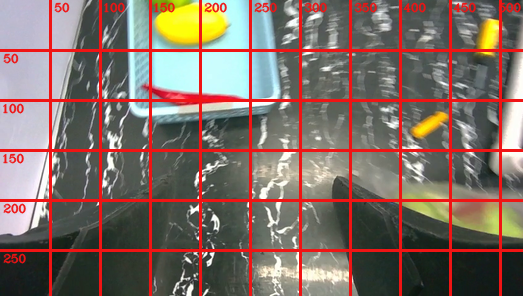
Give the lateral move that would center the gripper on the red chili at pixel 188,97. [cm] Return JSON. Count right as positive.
{"right_cm": -11}

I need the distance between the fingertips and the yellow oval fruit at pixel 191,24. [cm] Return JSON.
{"value_cm": 38}

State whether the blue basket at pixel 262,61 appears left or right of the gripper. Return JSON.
{"value": "right"}

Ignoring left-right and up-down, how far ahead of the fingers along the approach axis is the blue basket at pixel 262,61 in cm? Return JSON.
{"value_cm": 33}

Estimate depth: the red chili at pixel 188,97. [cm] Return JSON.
{"value_cm": 43}

